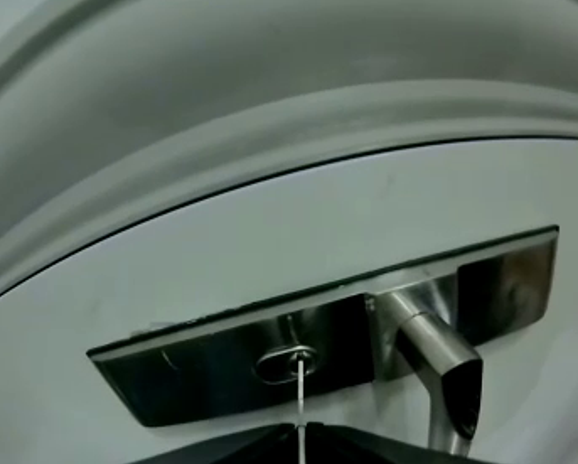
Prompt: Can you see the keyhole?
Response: Yep

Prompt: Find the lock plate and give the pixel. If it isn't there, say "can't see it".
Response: column 191, row 377

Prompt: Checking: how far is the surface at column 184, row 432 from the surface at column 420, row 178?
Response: 8.9 in

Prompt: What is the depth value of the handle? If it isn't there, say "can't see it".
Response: 3.5 in

